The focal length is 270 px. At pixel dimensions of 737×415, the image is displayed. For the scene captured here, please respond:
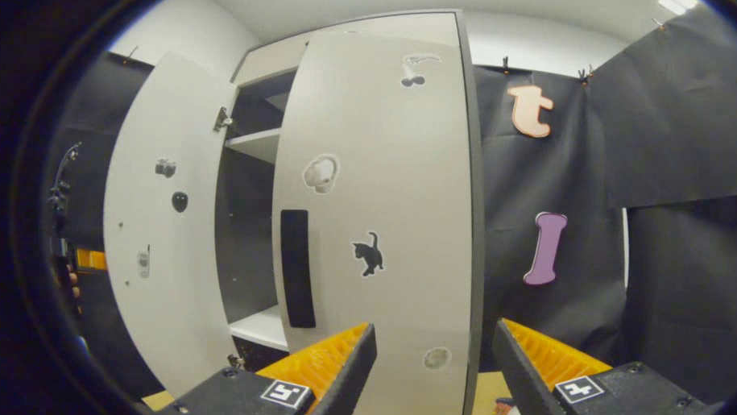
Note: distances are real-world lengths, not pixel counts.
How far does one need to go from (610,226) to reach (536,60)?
0.903 meters

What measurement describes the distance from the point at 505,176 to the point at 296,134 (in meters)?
0.687

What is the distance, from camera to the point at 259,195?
0.617 meters

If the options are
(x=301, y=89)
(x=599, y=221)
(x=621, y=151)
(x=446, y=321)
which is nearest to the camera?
(x=446, y=321)

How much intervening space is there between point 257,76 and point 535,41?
1.250 meters

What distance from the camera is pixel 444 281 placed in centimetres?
32.5

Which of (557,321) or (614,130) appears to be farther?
(557,321)

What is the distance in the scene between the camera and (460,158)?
33.7cm

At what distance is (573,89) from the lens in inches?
27.84

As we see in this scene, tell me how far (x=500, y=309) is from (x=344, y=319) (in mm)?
694

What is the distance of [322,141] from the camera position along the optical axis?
37.7 cm

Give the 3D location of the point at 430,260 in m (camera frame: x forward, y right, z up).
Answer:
(0.330, 0.082, -0.082)

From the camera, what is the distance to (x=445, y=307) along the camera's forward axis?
322 millimetres

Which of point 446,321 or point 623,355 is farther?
point 623,355

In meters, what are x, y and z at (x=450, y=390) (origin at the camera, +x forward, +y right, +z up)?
(0.309, 0.116, -0.348)

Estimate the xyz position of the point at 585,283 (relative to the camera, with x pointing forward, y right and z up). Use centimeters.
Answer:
(64.3, 77.9, -31.2)

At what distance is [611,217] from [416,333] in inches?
34.77

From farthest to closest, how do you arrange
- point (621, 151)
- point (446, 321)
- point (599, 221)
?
point (599, 221) → point (621, 151) → point (446, 321)

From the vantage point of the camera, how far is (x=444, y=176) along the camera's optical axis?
33.8 centimetres

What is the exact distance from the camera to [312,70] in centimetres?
41.2

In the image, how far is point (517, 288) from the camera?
745 millimetres

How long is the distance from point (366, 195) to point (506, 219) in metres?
0.625

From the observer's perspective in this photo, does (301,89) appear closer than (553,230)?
Yes
